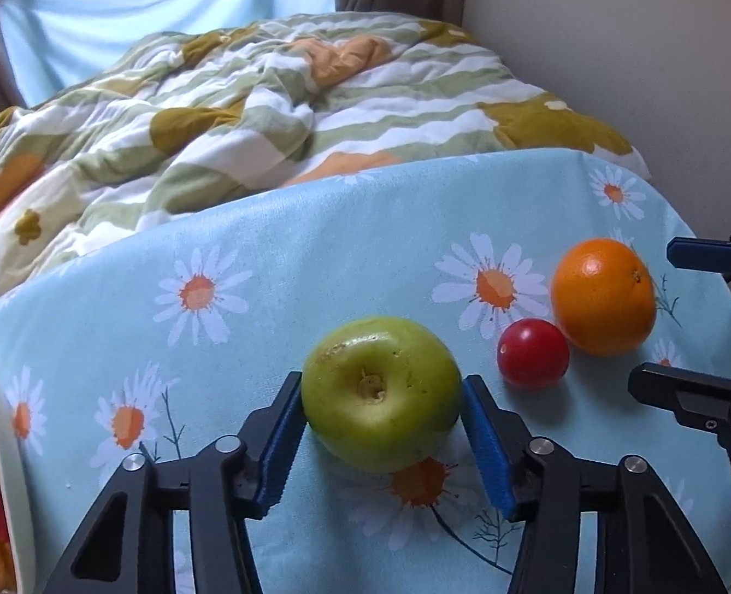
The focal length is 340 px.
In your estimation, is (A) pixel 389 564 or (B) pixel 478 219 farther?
(B) pixel 478 219

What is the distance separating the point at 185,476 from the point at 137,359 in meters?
0.10

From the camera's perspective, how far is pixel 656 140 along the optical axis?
1.439 feet

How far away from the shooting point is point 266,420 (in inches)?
3.49

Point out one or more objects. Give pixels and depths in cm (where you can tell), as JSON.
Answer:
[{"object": "wall", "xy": [662, 70]}, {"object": "daisy tablecloth", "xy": [334, 266], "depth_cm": 16.1}, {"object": "small red fruit", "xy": [534, 352], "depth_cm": 12.1}, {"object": "white fruit bowl", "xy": [4, 469]}, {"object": "green apple", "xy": [381, 392], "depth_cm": 9.4}, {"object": "large orange", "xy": [603, 295], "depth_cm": 11.5}]

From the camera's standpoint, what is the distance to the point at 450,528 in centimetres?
10.9

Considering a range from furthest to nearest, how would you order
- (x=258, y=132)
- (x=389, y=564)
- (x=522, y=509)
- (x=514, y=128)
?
(x=514, y=128), (x=258, y=132), (x=389, y=564), (x=522, y=509)

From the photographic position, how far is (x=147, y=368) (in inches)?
5.27

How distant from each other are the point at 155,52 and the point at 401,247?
1000mm

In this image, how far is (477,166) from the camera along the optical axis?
200 millimetres

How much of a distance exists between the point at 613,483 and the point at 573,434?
0.259ft

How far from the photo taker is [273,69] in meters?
0.47

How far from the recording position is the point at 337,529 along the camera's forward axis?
109 mm

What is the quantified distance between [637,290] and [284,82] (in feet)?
1.86

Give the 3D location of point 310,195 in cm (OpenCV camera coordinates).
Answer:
(-3.2, -5.7, 18.2)

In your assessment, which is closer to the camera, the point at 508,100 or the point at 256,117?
the point at 256,117

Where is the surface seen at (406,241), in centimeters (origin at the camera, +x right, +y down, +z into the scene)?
(2.1, -2.8, 17.0)

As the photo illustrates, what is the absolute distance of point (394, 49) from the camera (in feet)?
1.99
